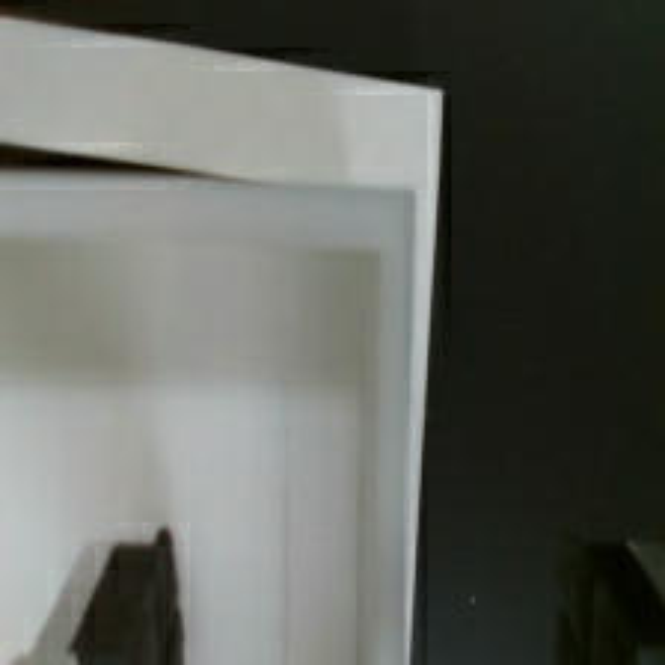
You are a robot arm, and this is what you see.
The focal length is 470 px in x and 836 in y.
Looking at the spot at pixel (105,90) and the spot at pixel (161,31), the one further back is the spot at pixel (161,31).
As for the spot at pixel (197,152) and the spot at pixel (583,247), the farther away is the spot at pixel (583,247).
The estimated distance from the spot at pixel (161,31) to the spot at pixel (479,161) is 4.6 in.
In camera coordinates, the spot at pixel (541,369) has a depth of 7.2 in.
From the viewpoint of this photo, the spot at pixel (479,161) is 6.9 in away.
